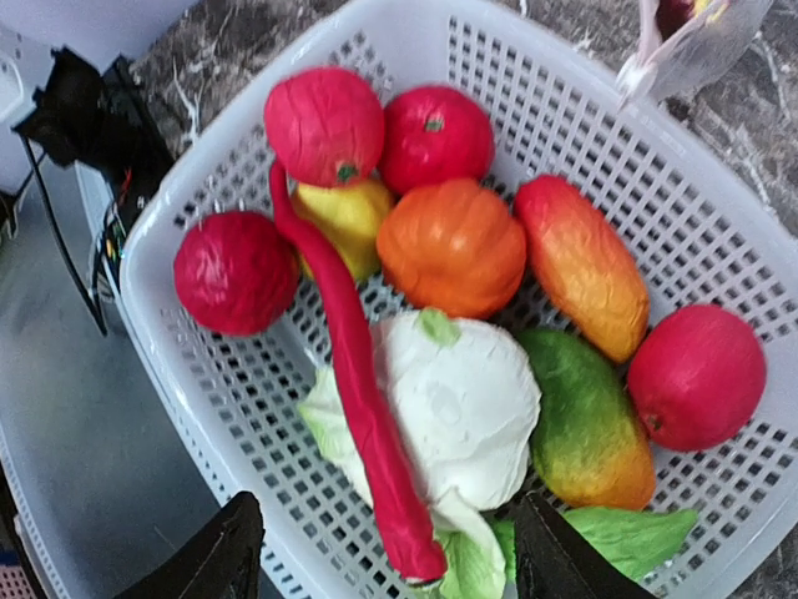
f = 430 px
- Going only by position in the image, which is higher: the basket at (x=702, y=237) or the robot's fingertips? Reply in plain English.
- The basket at (x=702, y=237) is higher in the image.
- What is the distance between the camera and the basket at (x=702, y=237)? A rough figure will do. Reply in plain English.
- Close to 17 centimeters.
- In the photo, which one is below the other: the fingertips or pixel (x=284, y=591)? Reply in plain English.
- Pixel (x=284, y=591) appears below the fingertips in the photo.
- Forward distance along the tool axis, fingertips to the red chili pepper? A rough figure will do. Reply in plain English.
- Something like 4 centimeters.
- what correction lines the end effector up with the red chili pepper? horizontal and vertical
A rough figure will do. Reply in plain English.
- Shift 1 centimeter to the right and 6 centimeters down.
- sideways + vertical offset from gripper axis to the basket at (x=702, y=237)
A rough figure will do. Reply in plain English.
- The offset is 15 centimeters to the right and 4 centimeters up.
